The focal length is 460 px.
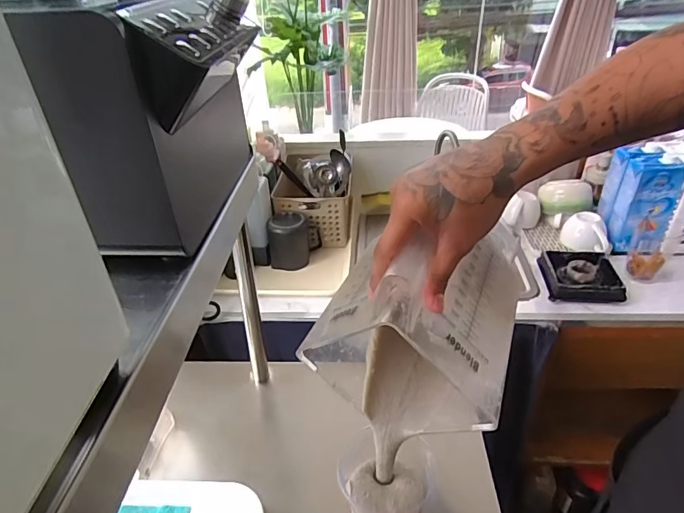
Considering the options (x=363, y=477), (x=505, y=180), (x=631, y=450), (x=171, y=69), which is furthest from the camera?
(x=363, y=477)

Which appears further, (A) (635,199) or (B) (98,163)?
(A) (635,199)

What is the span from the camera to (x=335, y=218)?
102.3cm

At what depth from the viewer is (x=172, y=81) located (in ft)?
0.987

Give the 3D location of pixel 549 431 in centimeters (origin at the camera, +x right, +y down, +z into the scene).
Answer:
(51.2, 43.2, 112.2)

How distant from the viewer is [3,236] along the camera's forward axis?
0.394 meters

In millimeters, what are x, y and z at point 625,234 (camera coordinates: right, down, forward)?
(604, -48, 970)

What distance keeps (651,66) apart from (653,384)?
786mm

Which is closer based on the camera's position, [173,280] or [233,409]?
[173,280]

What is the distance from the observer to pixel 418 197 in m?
0.334

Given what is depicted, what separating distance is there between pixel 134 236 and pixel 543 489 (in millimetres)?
1246

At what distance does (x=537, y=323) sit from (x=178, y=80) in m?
0.755

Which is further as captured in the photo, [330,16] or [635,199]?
[330,16]

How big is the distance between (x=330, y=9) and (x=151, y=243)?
228.4 centimetres

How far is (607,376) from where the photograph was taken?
89.0 cm

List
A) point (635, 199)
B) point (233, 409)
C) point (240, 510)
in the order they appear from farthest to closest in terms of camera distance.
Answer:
point (635, 199), point (233, 409), point (240, 510)

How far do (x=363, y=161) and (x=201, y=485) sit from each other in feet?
2.866

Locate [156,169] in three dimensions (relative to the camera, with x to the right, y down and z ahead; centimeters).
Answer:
(-13.2, -6.2, 32.3)

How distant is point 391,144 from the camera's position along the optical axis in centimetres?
118.0

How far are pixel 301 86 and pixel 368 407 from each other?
7.450 ft

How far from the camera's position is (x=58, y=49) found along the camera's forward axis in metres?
0.272

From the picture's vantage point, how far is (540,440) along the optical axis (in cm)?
111.4

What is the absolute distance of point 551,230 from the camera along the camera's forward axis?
106.4 cm
